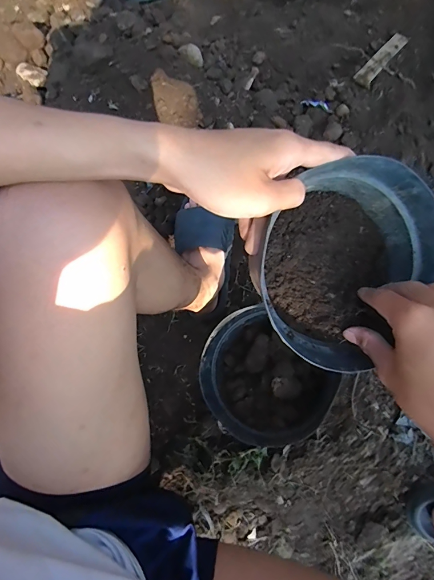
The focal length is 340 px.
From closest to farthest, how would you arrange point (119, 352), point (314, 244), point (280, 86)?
point (119, 352), point (314, 244), point (280, 86)

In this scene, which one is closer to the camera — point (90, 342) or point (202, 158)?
point (202, 158)

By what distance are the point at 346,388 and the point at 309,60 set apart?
2.707 ft

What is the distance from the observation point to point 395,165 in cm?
28.8

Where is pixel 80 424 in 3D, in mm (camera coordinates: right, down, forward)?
(-124, 122, 313)

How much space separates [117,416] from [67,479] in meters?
0.083

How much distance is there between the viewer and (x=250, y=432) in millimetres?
553

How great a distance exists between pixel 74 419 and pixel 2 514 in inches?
5.27

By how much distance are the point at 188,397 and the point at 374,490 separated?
39.1 centimetres

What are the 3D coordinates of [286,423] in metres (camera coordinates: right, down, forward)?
(0.118, 0.224, 0.580)

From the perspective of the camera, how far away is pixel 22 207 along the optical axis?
233mm

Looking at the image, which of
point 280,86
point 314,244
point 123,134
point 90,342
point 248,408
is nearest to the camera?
point 123,134

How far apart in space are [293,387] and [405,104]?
2.167 ft

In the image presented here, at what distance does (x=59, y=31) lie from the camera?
2.773 feet

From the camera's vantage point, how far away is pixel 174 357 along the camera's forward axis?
0.727 meters

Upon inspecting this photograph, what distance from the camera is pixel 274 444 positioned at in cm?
52.8

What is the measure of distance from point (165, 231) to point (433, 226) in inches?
22.04

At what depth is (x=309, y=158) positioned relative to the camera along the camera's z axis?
257mm

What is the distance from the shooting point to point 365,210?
0.351 meters

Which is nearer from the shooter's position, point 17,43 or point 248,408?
point 248,408

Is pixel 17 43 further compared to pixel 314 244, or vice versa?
pixel 17 43

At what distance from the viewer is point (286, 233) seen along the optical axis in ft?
1.080

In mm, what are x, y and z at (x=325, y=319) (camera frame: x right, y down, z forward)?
(106, 29, 335)
